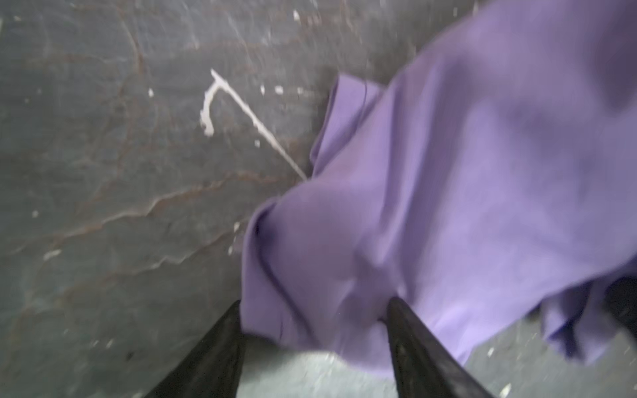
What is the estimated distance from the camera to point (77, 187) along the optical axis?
84 mm

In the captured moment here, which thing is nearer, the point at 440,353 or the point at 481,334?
the point at 440,353

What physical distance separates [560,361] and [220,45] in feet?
0.888

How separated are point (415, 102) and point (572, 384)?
0.217 meters

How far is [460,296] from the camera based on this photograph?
0.302 feet

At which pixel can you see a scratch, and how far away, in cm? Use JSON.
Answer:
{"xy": [241, 107], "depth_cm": 10.0}

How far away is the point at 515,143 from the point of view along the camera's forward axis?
3.35 inches

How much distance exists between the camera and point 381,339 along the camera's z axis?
94 millimetres

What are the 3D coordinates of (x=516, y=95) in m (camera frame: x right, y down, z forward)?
(0.075, -0.033, 0.084)

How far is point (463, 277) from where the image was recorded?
3.54 inches

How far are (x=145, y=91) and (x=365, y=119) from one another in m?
0.093

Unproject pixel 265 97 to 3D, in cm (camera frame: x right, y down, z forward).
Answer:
(-2.4, -4.0, 10.3)

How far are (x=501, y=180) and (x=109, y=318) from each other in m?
0.159

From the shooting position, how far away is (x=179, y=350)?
0.091 meters

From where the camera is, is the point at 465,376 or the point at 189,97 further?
the point at 189,97

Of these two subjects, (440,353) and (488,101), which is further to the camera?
(488,101)

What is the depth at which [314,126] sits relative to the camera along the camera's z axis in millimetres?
108

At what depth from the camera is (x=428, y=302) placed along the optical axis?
93 mm
